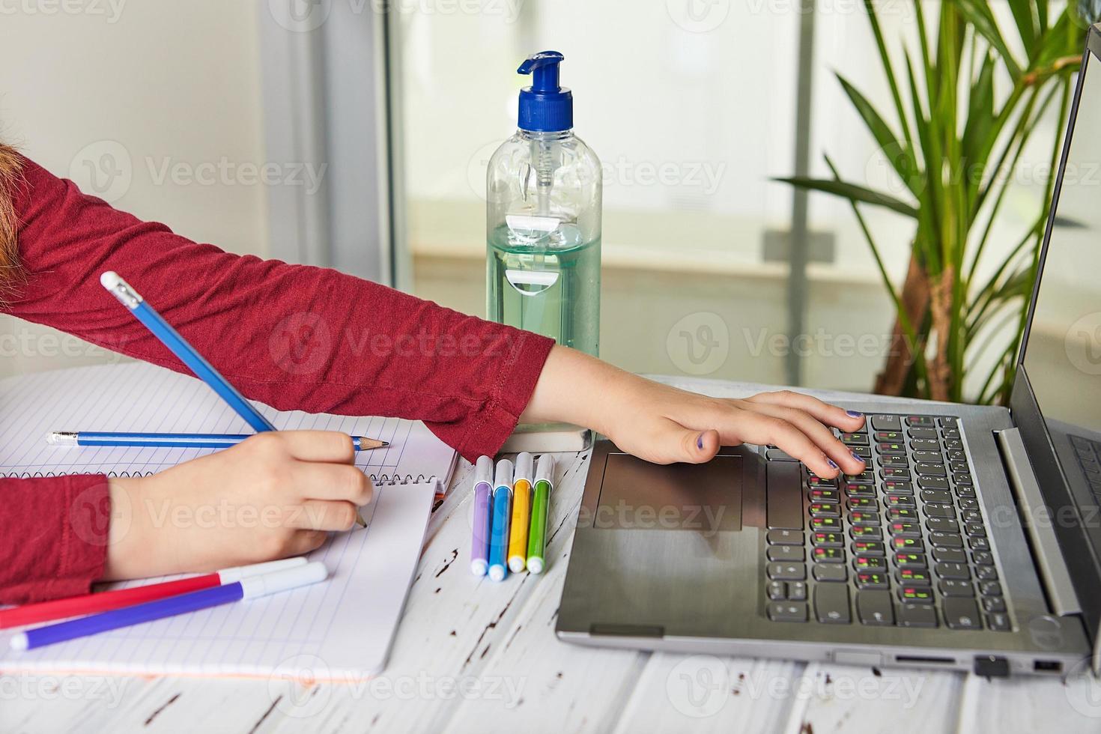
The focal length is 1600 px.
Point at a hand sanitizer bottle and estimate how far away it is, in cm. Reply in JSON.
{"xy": [545, 218], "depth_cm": 95.9}
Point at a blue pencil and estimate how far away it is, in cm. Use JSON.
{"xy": [172, 440], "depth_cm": 89.0}
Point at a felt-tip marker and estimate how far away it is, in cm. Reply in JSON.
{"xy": [500, 520], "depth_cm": 81.0}
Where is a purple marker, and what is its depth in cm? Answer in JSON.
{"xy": [481, 516], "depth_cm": 81.1}
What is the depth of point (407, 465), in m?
0.880
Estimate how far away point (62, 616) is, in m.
0.737
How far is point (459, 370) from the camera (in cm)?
89.6
